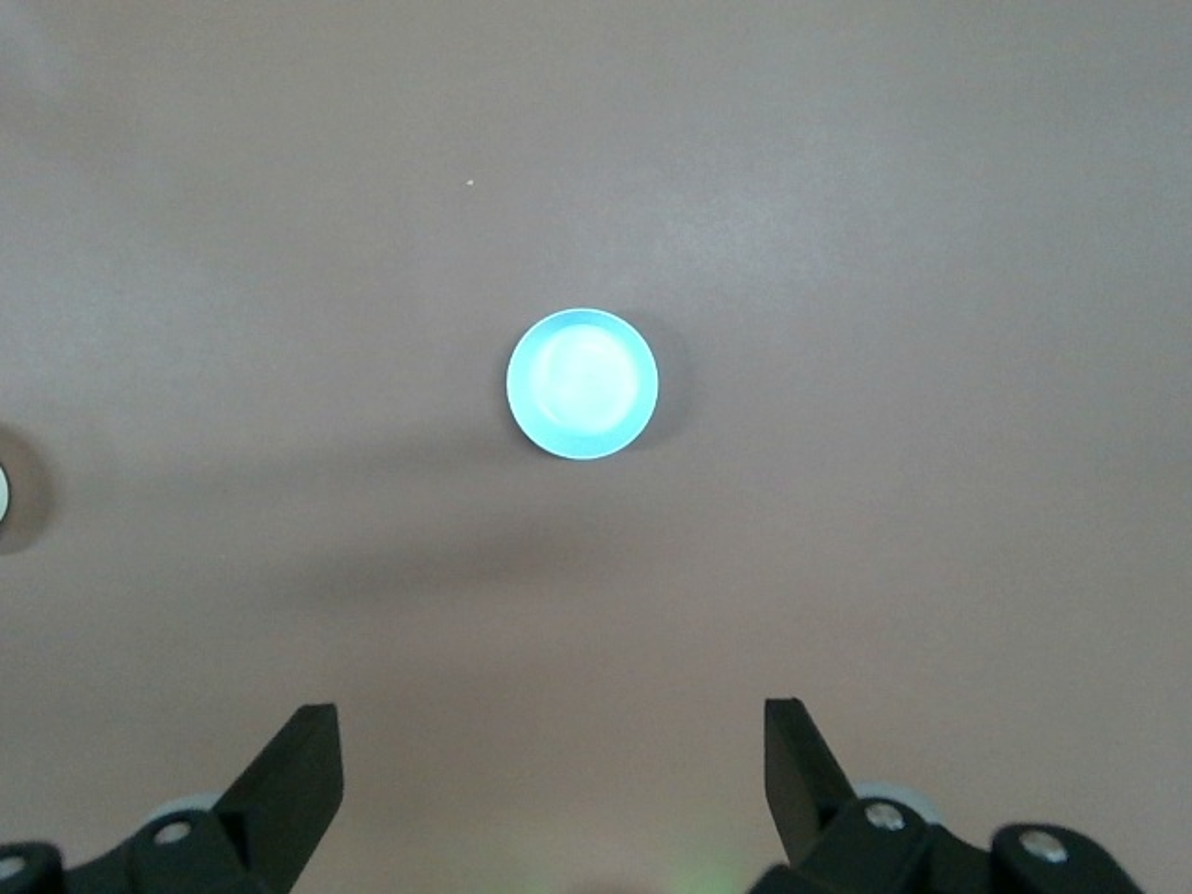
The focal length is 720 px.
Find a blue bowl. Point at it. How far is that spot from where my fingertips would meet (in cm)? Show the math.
Where the fingertips would meet: pixel (553, 712), depth ≈ 16.4 cm
Blue bowl: pixel (582, 382), depth ≈ 61.7 cm
Forward = object depth − fingertip depth = 61.7 − 16.4 = 45.3 cm
Right of the fingertips ≈ -0.5 cm
Down from the fingertips ≈ -11.7 cm
Straight-line distance = √(forward² + right² + down²) = √(45.3² + (-0.5)² + (-11.7)²) = 46.8 cm
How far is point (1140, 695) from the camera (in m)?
0.66
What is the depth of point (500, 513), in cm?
64.3
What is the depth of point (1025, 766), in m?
0.68
